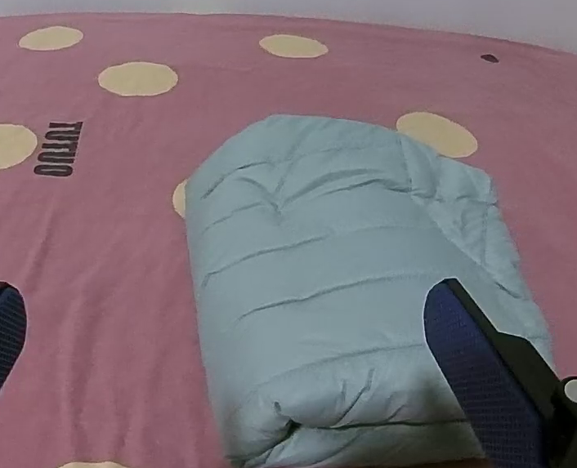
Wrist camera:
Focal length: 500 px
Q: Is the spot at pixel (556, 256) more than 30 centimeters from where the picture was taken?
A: Yes
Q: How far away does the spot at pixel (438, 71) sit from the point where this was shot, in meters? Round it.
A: Roughly 0.75 meters from the viewpoint.
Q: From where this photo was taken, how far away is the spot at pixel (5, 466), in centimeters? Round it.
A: About 23 centimeters from the camera.
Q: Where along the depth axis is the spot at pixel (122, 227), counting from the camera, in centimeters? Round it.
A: Roughly 40 centimeters.
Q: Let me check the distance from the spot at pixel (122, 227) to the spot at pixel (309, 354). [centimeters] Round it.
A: Looks like 23 centimeters.
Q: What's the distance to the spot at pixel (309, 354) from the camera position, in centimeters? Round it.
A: It's roughly 24 centimeters from the lens.
